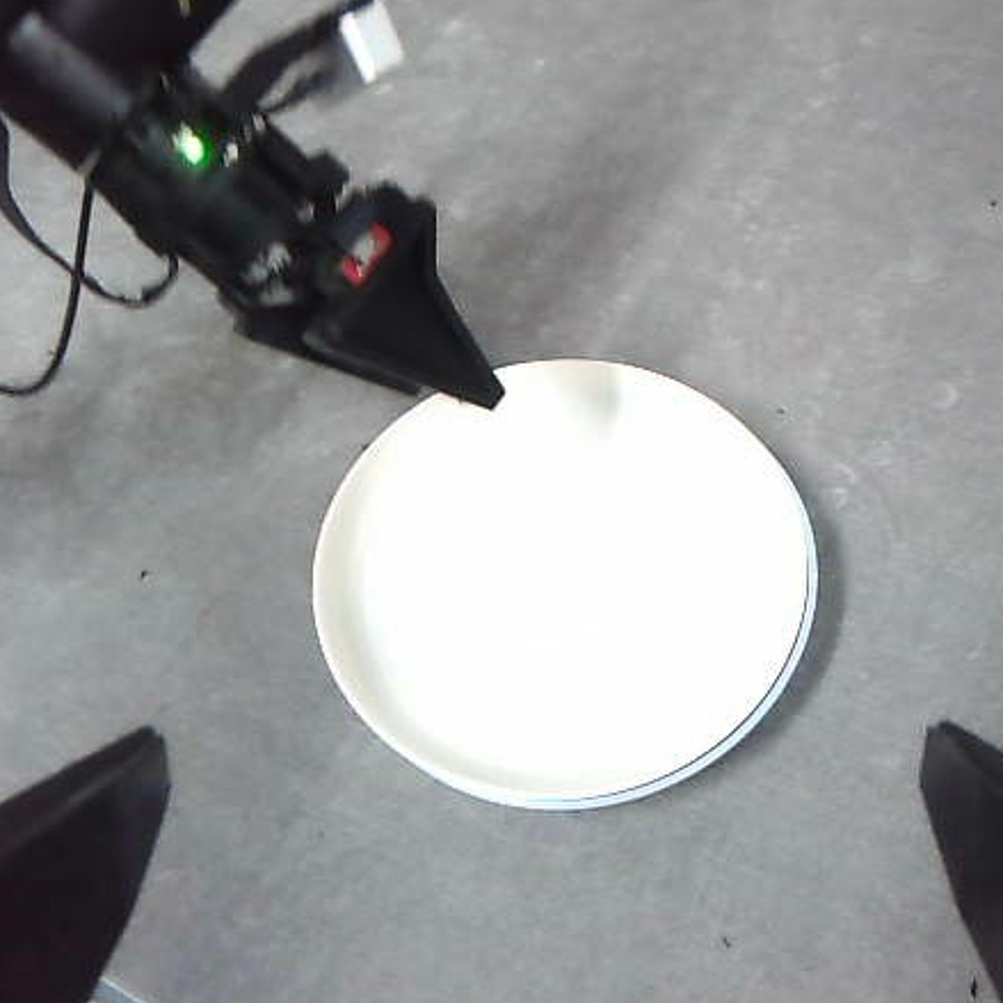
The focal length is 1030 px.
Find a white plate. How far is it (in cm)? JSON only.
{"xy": [563, 576], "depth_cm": 45.2}
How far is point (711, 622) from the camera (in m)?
0.428
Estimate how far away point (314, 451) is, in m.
0.515
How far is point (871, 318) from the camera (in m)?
0.500
